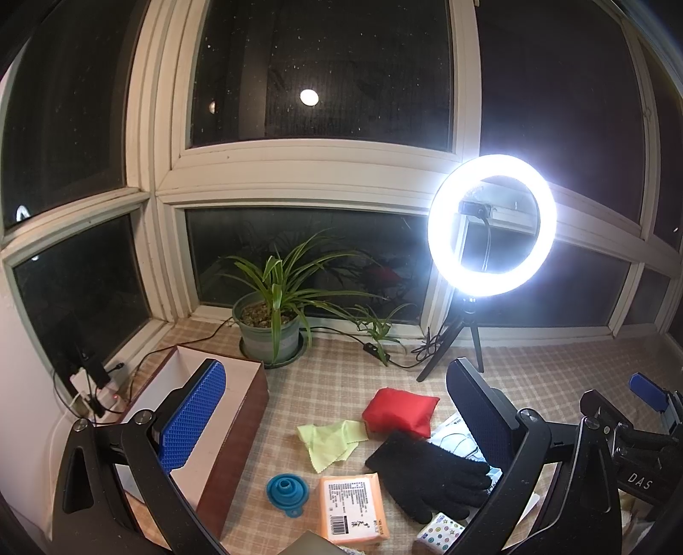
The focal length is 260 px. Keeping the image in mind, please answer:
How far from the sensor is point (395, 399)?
0.432m

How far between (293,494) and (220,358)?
266 millimetres

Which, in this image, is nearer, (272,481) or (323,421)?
(272,481)

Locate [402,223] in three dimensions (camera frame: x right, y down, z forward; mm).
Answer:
(147, -134, 563)

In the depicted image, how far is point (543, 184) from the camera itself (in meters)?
0.314

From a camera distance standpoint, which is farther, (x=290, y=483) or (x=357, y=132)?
(x=357, y=132)

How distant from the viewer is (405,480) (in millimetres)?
303

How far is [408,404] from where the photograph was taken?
0.419 m

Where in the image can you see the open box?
[238,410]

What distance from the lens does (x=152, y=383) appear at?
0.344m

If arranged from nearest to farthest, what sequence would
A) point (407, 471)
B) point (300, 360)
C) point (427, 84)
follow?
1. point (407, 471)
2. point (427, 84)
3. point (300, 360)

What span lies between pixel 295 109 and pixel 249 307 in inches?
17.60

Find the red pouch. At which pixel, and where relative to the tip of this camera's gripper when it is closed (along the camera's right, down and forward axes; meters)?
(401, 410), offset (0.112, 0.182, 0.273)

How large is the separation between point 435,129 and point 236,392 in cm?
66.3

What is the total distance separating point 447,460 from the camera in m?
0.316

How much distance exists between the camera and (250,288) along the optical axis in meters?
0.670

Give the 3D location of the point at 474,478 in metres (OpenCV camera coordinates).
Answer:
(0.208, 0.296, 0.274)

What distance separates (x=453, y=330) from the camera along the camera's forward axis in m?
0.498

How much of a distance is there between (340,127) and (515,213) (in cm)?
41.8
